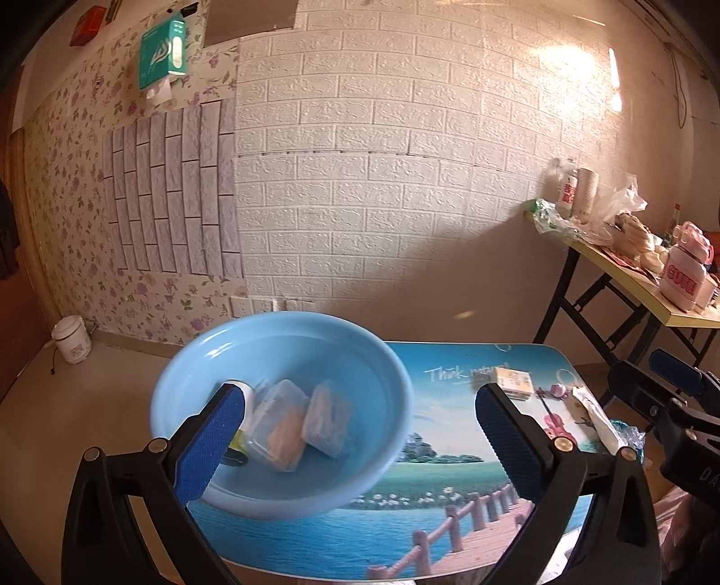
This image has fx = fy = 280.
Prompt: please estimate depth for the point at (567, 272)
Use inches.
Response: 27.4 inches.

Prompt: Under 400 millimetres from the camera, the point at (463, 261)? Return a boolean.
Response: False

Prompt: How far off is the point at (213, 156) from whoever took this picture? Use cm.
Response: 66.3 centimetres.

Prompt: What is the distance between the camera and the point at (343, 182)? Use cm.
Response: 71.6 centimetres.

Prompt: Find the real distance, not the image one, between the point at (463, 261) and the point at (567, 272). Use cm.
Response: 36.1 centimetres.

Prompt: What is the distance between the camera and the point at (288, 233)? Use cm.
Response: 79.8 centimetres.

